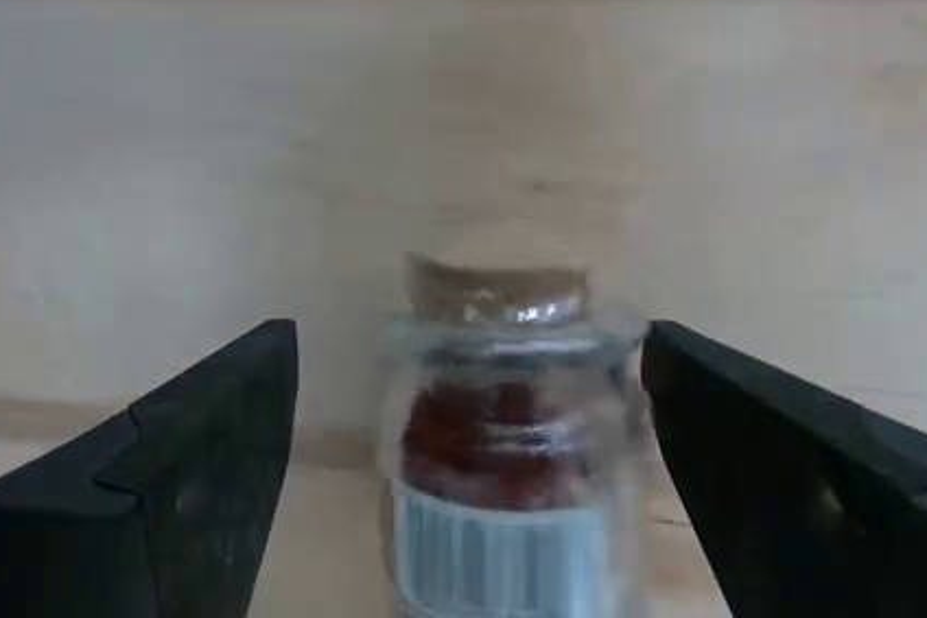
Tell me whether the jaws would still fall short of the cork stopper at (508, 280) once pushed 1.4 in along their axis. No
